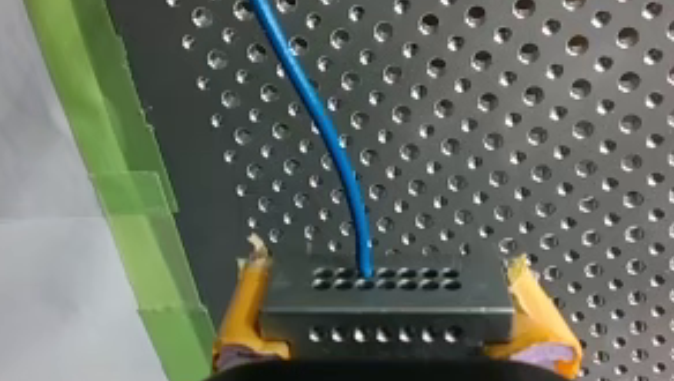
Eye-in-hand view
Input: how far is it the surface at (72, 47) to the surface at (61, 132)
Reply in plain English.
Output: The surface at (61, 132) lies at a distance from the surface at (72, 47) of about 2.0 inches.
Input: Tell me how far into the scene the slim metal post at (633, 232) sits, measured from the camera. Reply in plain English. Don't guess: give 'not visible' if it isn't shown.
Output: not visible
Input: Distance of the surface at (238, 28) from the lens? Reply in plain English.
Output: The surface at (238, 28) sits 12.5 inches from the camera.
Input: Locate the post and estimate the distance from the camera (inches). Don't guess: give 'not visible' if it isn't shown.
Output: not visible
